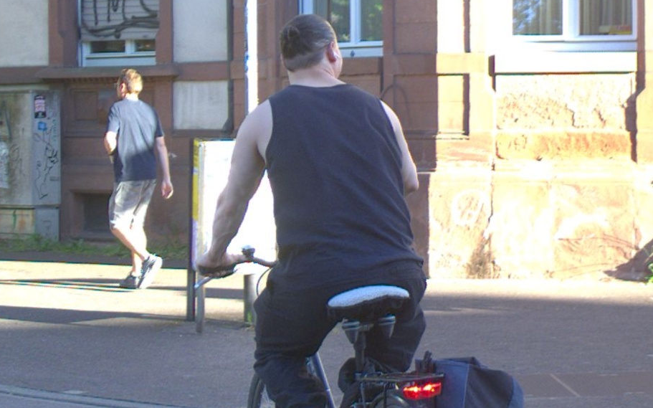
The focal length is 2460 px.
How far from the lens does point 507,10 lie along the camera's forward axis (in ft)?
63.0

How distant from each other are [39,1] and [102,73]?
1.04 meters

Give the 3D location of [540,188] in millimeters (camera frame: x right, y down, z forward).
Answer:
(1658, -120, 19120)

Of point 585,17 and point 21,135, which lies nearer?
point 585,17

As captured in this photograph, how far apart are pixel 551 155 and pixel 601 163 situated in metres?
0.39

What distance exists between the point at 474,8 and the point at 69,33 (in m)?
5.55

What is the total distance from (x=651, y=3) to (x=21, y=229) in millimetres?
6850

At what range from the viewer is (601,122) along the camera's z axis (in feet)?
62.6

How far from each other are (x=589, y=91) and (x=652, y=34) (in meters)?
0.84

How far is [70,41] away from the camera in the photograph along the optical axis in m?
23.5

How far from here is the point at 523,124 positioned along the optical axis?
63.0 feet

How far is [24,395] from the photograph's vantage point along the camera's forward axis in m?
14.5

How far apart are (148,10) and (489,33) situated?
15.5 ft

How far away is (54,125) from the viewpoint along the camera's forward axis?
22860 millimetres

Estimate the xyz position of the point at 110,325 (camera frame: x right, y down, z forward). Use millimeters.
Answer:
(-1539, 855, 17445)

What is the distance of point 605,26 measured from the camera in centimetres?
1931

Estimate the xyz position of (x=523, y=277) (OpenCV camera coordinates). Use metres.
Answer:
(1.53, 0.56, 19.12)

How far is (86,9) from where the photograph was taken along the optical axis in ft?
76.3

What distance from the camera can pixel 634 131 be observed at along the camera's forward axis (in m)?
19.0

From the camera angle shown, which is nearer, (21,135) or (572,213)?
(572,213)
